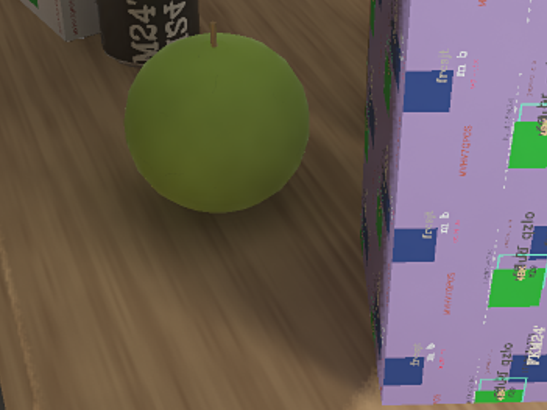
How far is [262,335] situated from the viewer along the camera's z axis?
1.256 ft

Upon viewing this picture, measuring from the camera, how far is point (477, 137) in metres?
0.290

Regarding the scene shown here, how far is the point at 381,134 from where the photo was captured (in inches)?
13.47

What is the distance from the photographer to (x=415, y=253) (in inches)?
12.37

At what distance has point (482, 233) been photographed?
1.017 feet

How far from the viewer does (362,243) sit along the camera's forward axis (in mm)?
420

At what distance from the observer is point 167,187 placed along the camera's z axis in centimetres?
41.9

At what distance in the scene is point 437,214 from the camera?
30.6 cm

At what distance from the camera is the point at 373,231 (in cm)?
37.4
